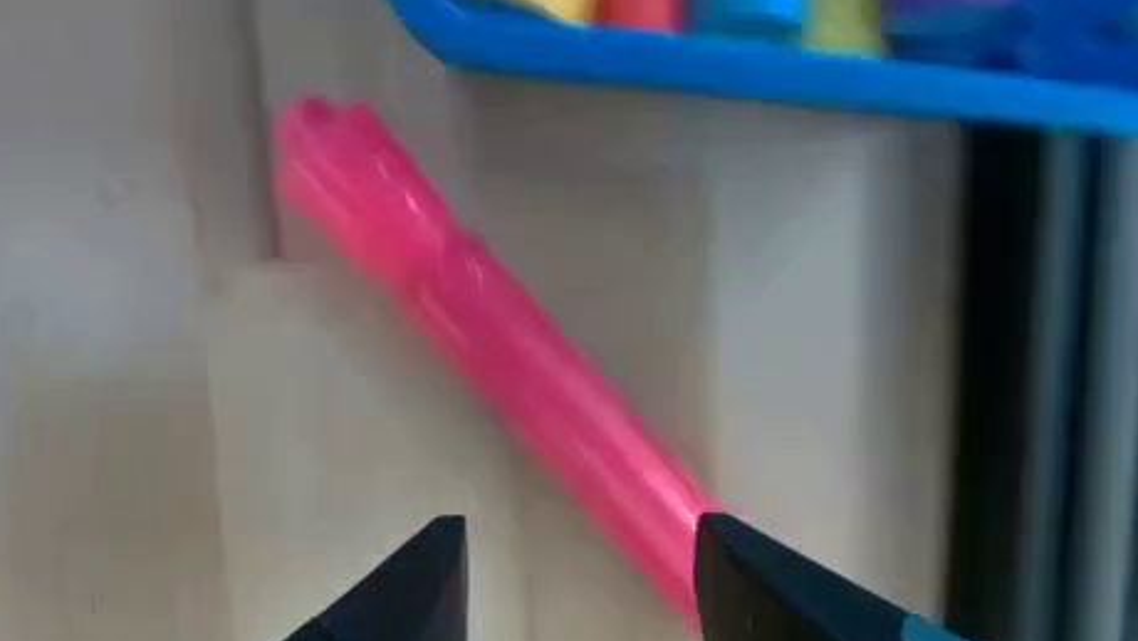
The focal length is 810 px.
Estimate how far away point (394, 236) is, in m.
0.14
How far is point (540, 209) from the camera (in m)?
0.15
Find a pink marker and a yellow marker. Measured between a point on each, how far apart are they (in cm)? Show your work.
Pink marker: at (352, 179), depth ≈ 13.6 cm
Yellow marker: at (857, 25), depth ≈ 13.5 cm
Offset across the image ≈ 8.9 cm
Depth offset = 13.6 − 13.5 = 0.1 cm
Straight-line distance = √(offset across the image² + depth offset²) = √(8.9² + 0.1²) = 8.9 cm
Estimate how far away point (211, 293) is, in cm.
14.2
